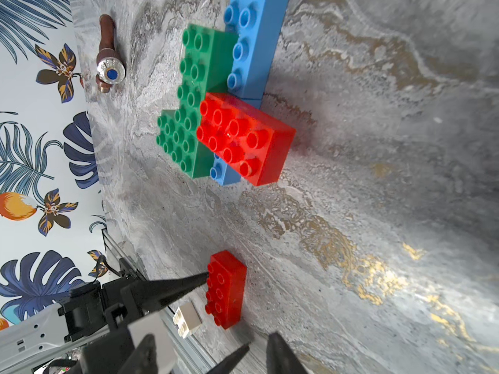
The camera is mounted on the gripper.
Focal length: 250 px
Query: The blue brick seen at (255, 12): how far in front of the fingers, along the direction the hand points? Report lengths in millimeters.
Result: 111 mm in the pointing direction.
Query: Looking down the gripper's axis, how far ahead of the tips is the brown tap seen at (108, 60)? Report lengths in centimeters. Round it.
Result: About 33 cm, forward only.
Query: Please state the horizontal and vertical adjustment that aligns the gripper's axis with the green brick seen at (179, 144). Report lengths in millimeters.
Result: Move 30 mm left and 43 mm up.
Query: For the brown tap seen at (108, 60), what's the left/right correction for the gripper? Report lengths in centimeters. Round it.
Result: It's 15 cm left.
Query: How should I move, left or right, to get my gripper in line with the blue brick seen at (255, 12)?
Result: Hmm, right.
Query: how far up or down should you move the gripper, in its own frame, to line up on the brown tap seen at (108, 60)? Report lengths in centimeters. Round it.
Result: It's 11 cm up in the gripper's frame.
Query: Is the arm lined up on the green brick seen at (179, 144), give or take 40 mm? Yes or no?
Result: no
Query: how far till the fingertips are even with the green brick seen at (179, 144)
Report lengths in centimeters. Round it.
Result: Looks like 14 cm.
